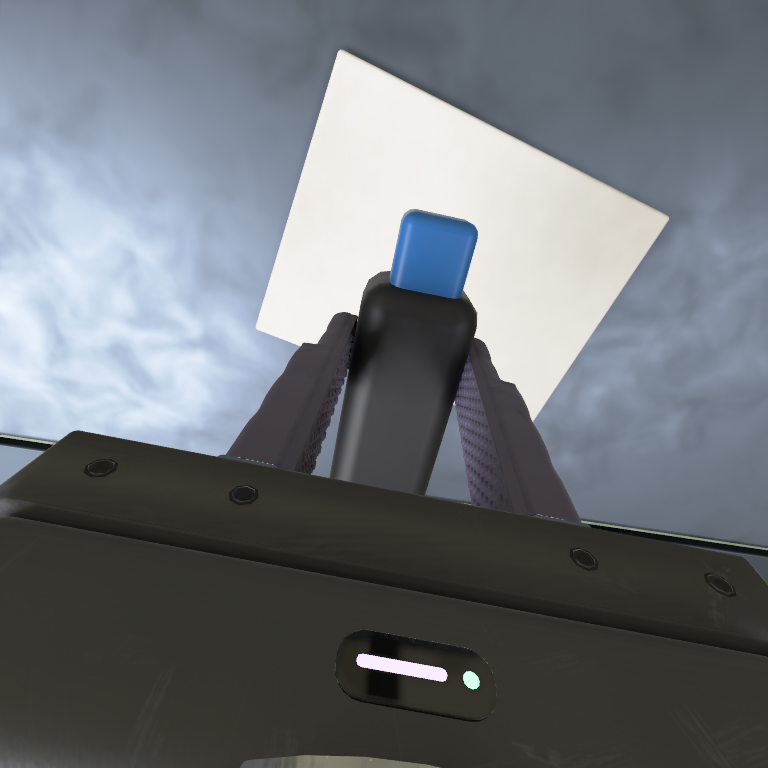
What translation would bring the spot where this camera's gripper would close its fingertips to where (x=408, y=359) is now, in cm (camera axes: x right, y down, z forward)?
(-0.1, 0.7, -3.3)

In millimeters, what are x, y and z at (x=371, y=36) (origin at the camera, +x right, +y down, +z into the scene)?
(-9, -239, 294)

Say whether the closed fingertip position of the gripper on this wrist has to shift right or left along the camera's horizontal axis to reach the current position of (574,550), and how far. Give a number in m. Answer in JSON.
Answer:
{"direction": "right", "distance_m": 0.022}

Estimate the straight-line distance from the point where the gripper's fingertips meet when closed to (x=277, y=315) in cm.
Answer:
20.3

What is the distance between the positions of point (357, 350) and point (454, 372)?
0.04 m

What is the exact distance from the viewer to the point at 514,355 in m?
0.39

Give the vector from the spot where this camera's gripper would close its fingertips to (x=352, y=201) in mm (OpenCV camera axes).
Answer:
(-35, -126, 127)

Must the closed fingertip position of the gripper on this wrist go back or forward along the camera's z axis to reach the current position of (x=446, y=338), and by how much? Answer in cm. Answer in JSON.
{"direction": "back", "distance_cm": 3.7}

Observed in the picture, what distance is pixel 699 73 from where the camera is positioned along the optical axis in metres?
0.30

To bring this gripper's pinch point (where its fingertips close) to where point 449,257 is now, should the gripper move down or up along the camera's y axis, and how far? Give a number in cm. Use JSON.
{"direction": "up", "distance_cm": 3.1}

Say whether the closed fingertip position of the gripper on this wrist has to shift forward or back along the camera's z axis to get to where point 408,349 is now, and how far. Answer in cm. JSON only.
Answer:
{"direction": "back", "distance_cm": 3.5}

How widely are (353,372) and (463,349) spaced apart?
0.05 m

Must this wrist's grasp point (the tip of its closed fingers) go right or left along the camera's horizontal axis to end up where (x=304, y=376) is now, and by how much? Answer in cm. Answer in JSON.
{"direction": "left", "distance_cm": 3.6}

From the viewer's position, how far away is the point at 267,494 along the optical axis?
73 millimetres

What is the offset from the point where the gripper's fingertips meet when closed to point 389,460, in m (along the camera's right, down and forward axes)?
(-0.008, 0.053, -0.010)

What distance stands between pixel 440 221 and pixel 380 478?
116 millimetres

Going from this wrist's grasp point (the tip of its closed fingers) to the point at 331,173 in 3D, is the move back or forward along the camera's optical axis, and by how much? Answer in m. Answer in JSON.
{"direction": "forward", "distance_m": 0.119}

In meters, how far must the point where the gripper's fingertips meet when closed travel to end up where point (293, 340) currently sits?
0.20

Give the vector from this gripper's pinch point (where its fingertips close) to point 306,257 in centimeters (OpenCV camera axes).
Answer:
(-7.5, -8.7, 14.7)

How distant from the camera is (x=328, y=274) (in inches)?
14.16
